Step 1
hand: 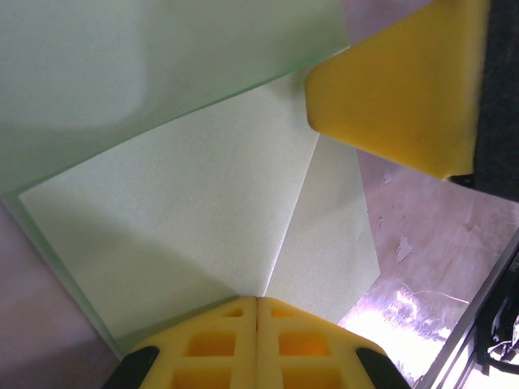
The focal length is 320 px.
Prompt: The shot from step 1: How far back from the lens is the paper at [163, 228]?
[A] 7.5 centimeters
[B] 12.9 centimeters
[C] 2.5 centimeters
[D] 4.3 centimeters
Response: A

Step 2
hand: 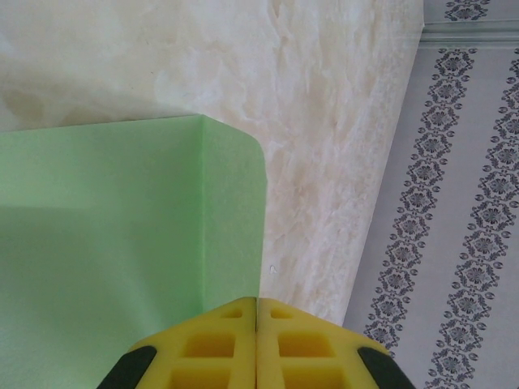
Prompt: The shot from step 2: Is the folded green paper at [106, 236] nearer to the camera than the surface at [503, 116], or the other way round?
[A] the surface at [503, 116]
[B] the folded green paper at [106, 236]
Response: B

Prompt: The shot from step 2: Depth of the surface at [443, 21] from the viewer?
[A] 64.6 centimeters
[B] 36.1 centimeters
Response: A

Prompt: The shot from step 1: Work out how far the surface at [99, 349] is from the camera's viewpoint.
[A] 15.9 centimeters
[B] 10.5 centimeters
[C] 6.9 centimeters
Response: C

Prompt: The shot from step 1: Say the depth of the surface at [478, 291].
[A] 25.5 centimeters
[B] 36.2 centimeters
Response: A

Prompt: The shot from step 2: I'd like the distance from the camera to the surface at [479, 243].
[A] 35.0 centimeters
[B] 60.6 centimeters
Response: B

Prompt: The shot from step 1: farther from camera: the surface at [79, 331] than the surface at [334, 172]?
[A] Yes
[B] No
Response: B

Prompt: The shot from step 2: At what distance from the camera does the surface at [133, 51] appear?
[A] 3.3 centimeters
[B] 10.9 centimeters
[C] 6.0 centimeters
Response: B

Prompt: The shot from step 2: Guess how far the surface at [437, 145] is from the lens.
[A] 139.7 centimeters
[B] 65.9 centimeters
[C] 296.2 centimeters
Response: B

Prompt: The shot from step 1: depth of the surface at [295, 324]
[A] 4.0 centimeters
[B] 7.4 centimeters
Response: B

